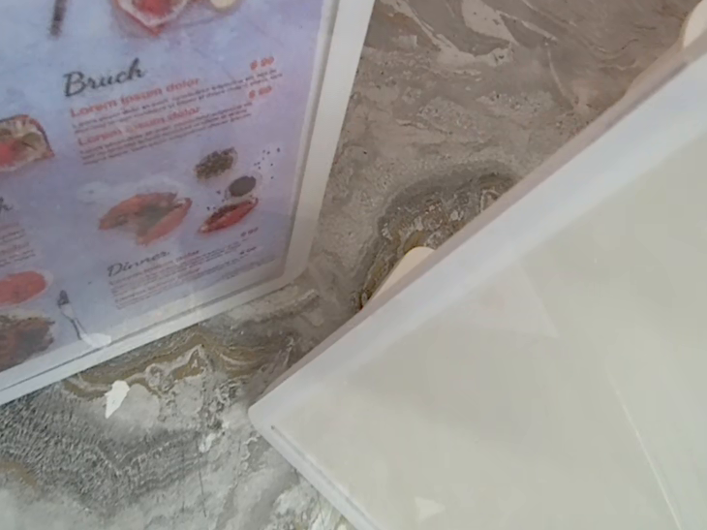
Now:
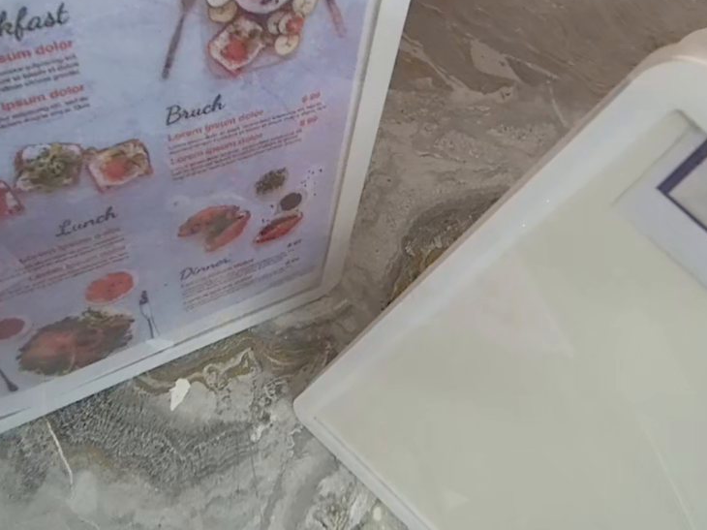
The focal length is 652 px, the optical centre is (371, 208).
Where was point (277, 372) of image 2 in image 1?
[231, 372]
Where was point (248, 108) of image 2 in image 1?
[178, 75]
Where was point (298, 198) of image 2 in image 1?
[252, 182]
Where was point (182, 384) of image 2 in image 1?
[120, 387]
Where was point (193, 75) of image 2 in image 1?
[95, 31]
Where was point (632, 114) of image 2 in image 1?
[688, 110]
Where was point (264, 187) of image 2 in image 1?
[207, 170]
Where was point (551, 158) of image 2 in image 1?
[569, 159]
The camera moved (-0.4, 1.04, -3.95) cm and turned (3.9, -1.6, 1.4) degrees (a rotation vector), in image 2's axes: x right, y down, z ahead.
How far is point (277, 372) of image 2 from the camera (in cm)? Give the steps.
In image 1: (231, 372)
Lens distortion: small, but non-square pixels can throw off triangulation
Depth by eye: about 29.5 cm
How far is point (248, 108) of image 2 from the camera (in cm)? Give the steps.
In image 1: (178, 75)
Lens distortion: small, but non-square pixels can throw off triangulation
Depth by eye: about 18.7 cm
